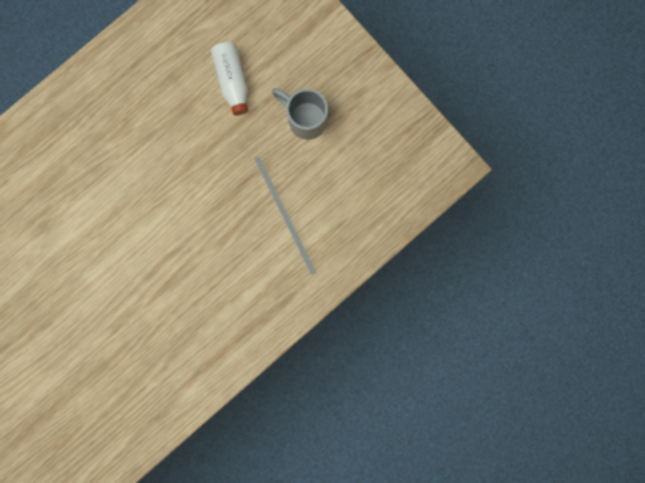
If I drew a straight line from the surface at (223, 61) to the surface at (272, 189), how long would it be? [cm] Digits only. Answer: 24.8
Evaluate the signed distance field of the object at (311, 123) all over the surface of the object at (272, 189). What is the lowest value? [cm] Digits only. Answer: 7.7
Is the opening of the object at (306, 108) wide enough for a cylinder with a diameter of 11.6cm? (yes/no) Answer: No
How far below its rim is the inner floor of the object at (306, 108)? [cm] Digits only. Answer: 7.2
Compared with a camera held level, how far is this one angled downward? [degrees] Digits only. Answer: 86
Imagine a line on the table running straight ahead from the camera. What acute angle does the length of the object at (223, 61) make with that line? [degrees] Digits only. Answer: 16
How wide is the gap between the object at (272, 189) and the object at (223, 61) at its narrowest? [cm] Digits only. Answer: 8.4
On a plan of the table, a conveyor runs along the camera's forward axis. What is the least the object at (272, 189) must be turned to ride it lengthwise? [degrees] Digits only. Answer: 27
